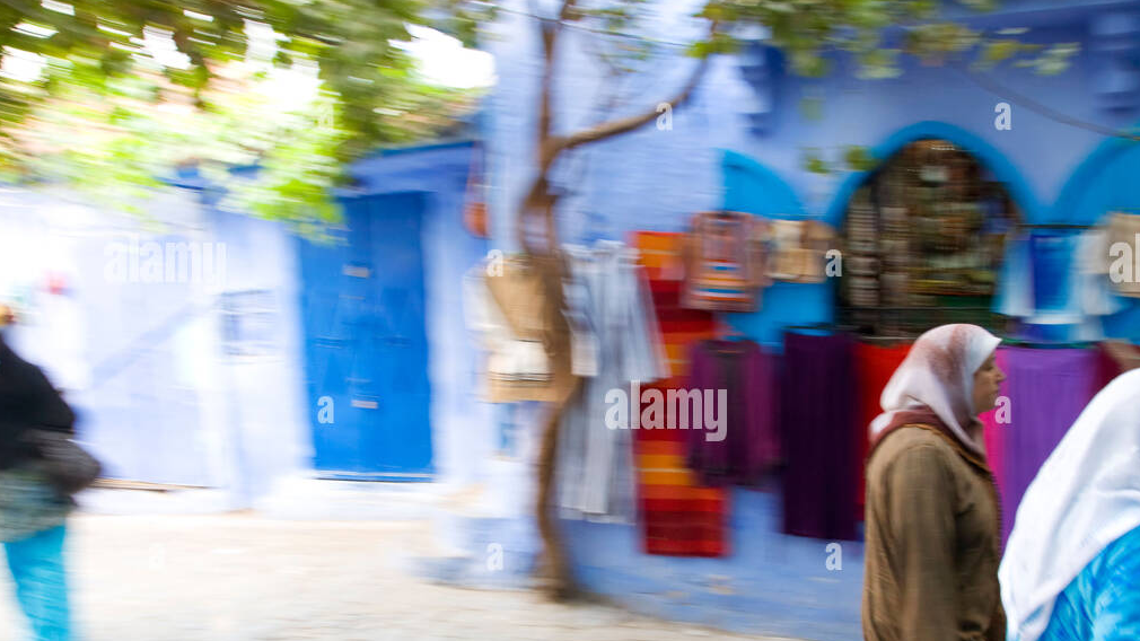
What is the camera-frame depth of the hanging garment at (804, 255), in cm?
445.3
